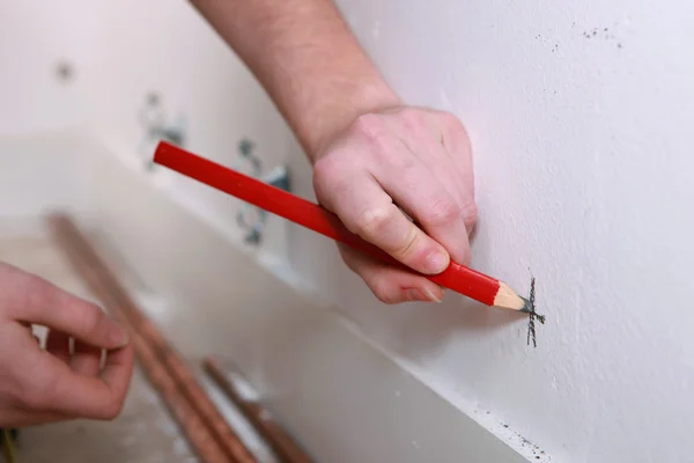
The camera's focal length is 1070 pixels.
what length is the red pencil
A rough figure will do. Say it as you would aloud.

one hundred sixty-five millimetres

